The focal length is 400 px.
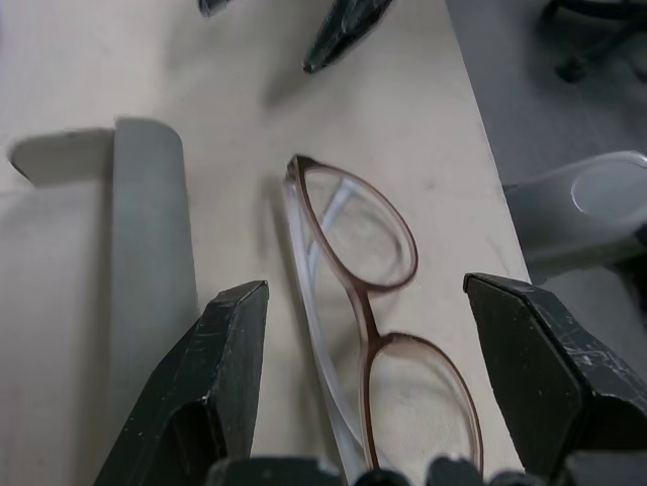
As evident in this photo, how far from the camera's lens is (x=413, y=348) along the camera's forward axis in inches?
5.19

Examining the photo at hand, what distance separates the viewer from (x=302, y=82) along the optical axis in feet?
0.573

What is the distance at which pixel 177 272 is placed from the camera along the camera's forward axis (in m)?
0.108

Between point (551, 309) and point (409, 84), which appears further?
point (409, 84)

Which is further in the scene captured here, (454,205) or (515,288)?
(454,205)

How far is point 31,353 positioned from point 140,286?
3.2 centimetres

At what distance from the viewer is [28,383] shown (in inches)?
3.84

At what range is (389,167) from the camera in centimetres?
16.1

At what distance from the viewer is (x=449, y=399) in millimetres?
127

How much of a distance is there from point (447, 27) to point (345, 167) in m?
0.101

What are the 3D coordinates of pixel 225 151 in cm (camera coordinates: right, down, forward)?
(-3.8, -3.7, 15.7)

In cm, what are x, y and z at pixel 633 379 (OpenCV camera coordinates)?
(4.8, 2.1, 6.1)

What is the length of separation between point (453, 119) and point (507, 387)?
12.7 centimetres

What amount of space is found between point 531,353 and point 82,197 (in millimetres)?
126

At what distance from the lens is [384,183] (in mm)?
158

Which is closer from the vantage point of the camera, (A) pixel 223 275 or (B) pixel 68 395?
(B) pixel 68 395

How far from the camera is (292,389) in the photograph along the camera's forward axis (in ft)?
0.405

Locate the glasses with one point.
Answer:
(368,333)
